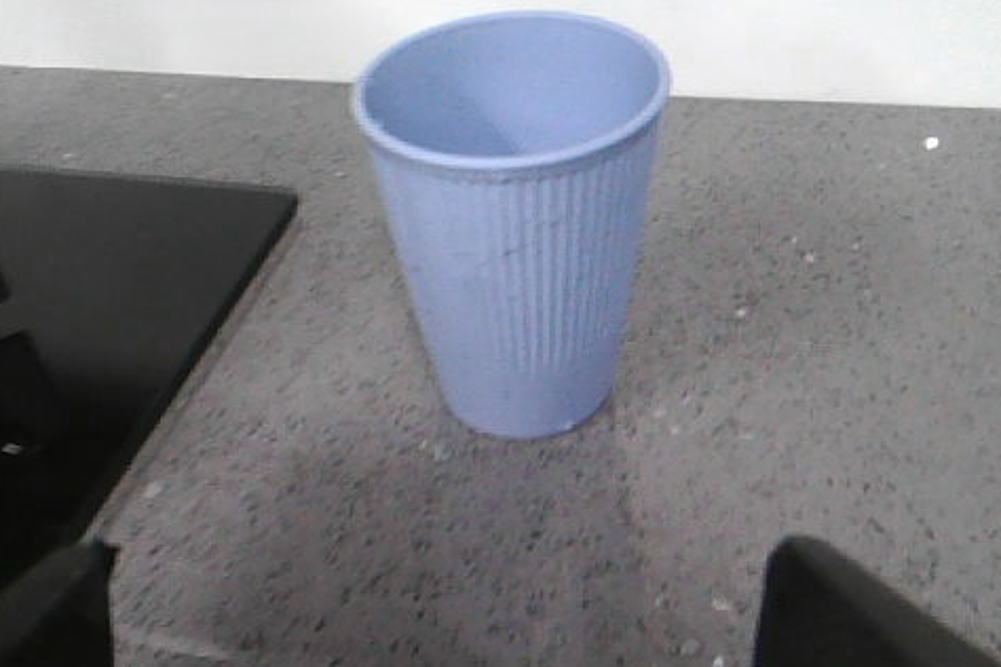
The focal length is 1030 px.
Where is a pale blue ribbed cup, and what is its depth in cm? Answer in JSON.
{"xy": [510, 123], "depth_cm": 31.3}
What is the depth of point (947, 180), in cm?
39.9
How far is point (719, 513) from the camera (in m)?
0.29
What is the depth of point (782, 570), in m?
0.11
